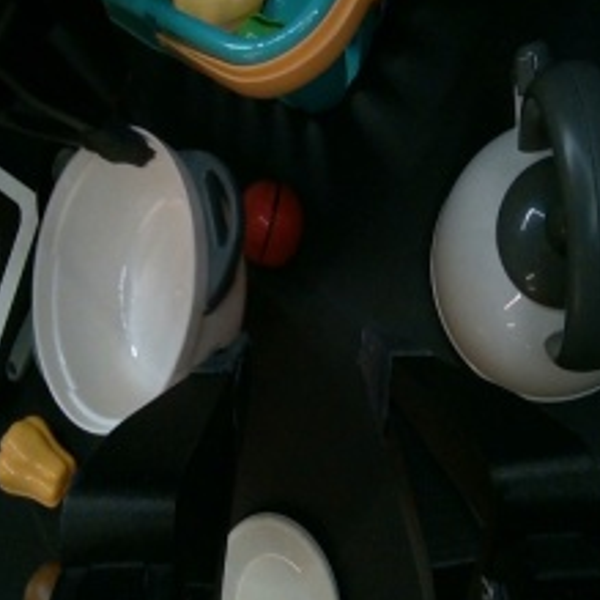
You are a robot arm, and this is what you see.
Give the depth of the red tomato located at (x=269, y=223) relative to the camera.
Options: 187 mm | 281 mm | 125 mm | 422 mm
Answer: 281 mm
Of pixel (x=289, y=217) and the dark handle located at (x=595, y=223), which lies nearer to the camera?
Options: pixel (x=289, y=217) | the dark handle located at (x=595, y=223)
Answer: the dark handle located at (x=595, y=223)
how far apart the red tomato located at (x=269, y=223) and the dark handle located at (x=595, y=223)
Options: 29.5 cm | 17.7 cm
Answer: 17.7 cm
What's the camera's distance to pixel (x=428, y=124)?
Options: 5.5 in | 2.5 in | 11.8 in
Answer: 11.8 in
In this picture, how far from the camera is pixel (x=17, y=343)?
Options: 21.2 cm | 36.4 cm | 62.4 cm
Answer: 36.4 cm
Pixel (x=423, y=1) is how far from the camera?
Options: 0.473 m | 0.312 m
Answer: 0.312 m
